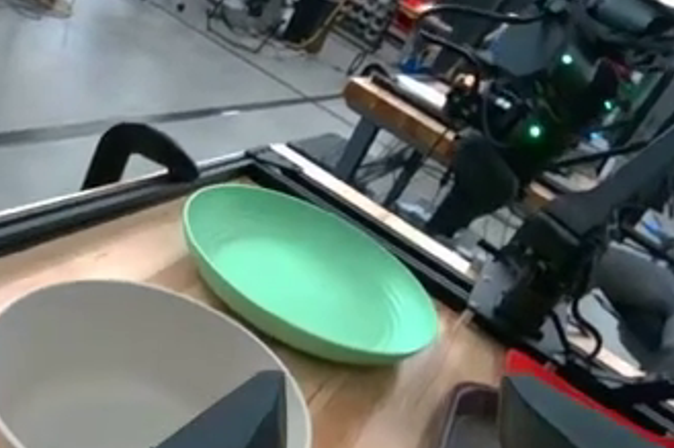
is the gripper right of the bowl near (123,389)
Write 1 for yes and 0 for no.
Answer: 1
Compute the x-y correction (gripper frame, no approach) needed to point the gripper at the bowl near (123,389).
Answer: 14.4 cm to the left, 13.7 cm down
